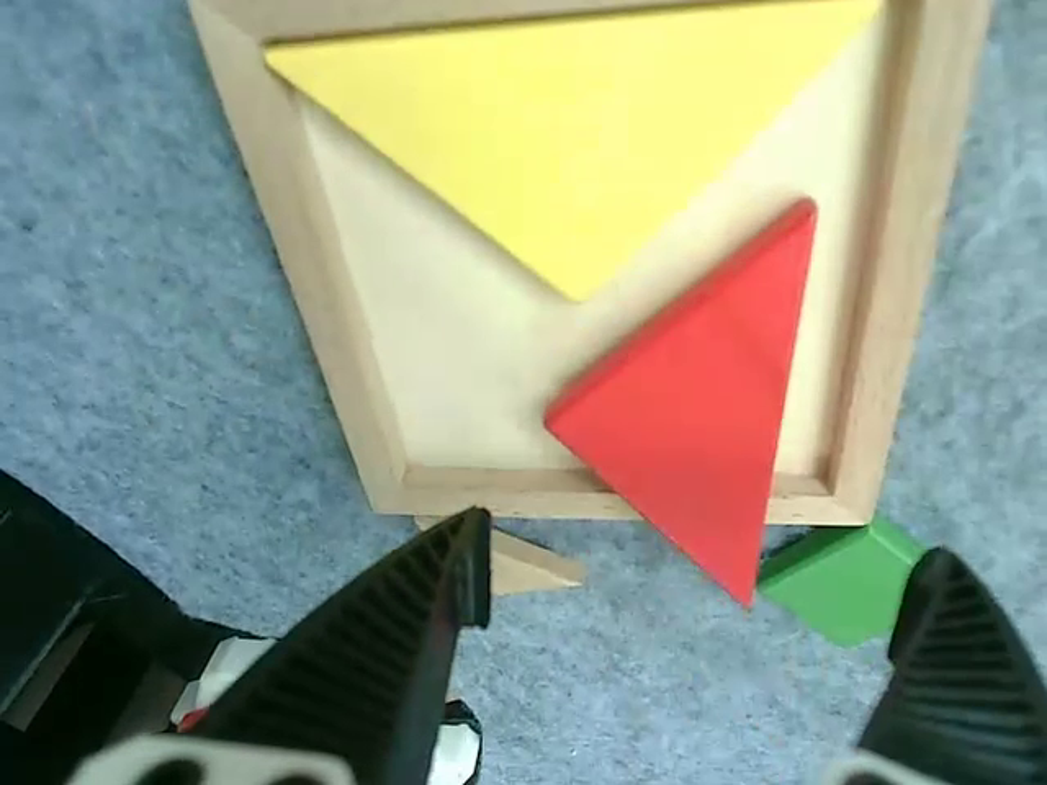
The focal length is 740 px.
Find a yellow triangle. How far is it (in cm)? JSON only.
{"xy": [575, 131], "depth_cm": 12.2}
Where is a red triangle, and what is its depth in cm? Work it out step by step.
Position in the image: (704, 411)
Opposite edges: (582, 370), (784, 404)
Apparent size = sqrt((784 - 582)^2 + (404 - 370)^2) = 205 px
Physical size ≈ 4.2 cm
Distance from the camera = focal length * physical size / apparent size = 740 * 4.2 / 205 = 15.2 cm
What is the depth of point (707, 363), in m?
0.146
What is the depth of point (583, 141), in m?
0.122
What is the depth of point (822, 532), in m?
0.182
